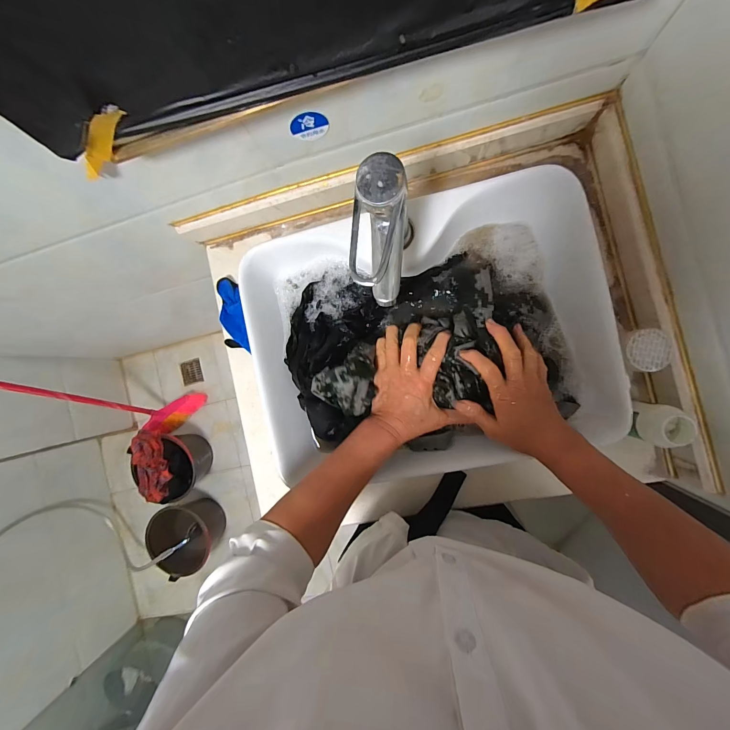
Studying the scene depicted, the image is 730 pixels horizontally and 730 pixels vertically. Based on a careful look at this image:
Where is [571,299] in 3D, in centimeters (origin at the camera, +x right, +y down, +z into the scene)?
(27.8, -8.9, 44.8)

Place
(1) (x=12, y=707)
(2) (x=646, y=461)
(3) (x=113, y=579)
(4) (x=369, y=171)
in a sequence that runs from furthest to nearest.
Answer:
1. (3) (x=113, y=579)
2. (1) (x=12, y=707)
3. (2) (x=646, y=461)
4. (4) (x=369, y=171)

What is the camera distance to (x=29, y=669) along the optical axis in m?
1.130

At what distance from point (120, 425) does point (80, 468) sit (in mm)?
208

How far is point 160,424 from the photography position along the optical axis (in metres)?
1.403

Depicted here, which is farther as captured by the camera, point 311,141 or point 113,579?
point 113,579

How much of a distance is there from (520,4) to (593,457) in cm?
43.5

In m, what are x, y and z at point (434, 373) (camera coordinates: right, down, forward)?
(0.092, 0.012, 0.445)

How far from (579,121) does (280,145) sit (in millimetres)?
442

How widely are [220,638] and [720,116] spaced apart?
2.186ft

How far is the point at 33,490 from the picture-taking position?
3.997 feet

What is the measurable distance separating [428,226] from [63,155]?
0.400 metres

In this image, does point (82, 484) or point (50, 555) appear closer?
point (50, 555)

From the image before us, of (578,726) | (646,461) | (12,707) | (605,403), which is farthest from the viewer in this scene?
(12,707)

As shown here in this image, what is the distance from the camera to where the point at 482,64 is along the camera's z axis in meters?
0.396

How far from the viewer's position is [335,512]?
0.399m

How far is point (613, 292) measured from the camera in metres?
0.520

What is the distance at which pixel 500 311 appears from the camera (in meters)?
0.477

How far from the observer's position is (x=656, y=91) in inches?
15.53

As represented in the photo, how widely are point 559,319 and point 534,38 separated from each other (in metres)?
0.331

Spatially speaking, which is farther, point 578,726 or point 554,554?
point 554,554

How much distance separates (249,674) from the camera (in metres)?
0.206

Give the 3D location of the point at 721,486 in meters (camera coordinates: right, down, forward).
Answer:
(0.480, 0.164, 0.448)
